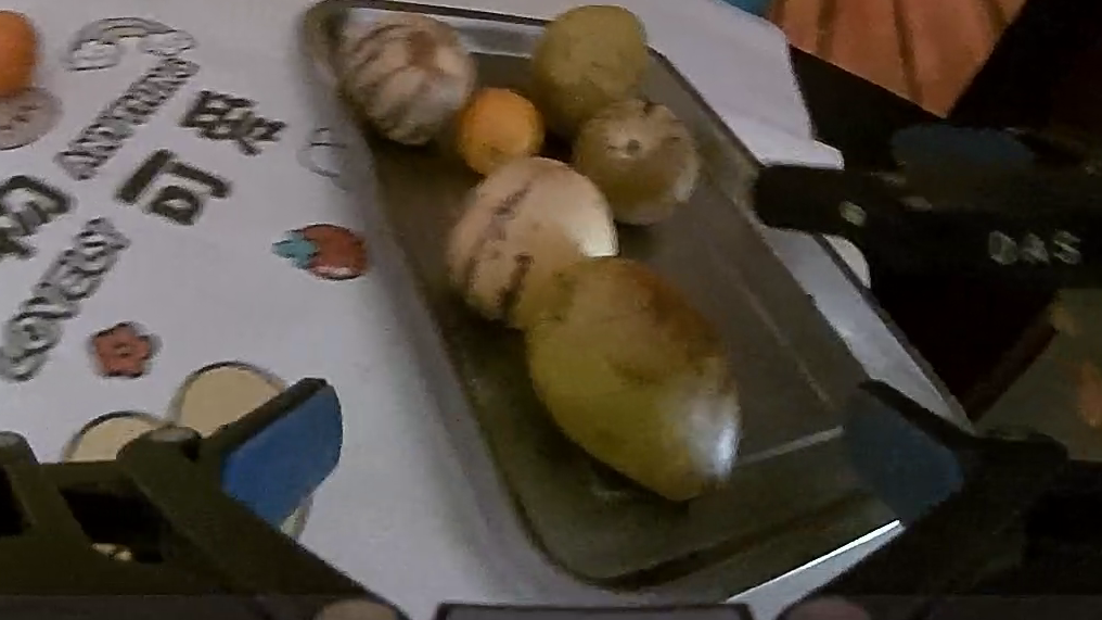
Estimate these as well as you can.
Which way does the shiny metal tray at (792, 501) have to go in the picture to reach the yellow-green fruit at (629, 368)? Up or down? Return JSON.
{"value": "up"}
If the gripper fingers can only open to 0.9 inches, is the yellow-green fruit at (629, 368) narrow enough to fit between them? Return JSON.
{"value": false}
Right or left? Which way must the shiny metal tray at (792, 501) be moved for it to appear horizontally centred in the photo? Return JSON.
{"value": "left"}
